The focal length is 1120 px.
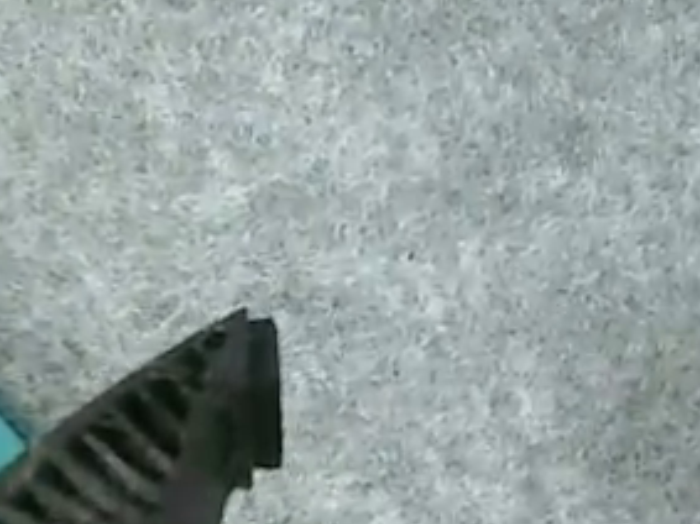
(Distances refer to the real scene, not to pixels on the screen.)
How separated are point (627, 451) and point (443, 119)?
0.067 meters

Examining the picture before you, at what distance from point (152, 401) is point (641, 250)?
3.89 inches

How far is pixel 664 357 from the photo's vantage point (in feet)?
0.627

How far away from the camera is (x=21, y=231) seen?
0.626ft

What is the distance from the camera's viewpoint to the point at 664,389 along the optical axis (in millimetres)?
193

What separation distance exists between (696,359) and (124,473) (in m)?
0.116

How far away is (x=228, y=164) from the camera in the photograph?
185mm

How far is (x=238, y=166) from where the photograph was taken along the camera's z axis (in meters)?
0.185

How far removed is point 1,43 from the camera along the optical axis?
0.181 metres

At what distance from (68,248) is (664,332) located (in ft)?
0.334

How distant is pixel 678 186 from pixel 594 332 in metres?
0.028

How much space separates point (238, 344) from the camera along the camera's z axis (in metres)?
0.129

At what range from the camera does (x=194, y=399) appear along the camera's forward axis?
11.8 cm

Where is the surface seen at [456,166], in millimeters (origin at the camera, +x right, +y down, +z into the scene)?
(17, -16, 183)

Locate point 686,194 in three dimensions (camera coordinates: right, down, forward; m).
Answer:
(0.055, -0.011, 0.183)

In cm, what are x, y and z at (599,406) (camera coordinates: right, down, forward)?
(4.3, 2.5, 19.5)

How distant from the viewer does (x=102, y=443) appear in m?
0.109

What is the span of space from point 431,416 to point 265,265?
1.54 inches
